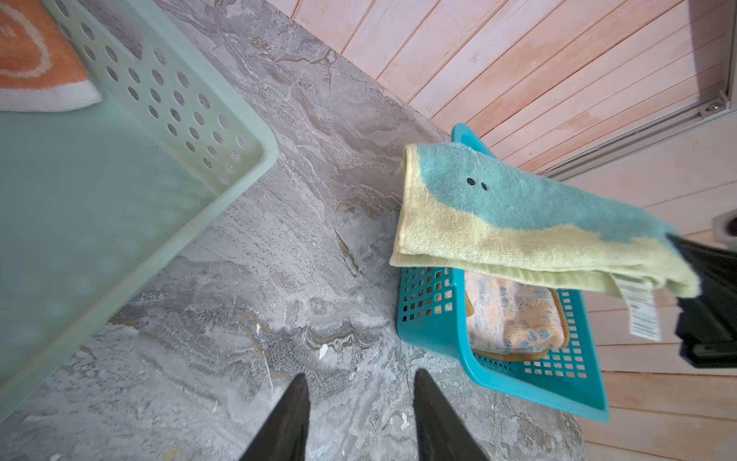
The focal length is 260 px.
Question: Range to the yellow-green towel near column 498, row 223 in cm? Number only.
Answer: 23.7

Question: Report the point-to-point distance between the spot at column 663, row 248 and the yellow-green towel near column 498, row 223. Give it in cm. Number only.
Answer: 12.9

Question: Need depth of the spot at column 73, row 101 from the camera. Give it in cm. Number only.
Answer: 16.7

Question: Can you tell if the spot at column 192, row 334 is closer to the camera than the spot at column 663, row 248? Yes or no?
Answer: Yes.

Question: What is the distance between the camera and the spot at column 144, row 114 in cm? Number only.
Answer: 18.4

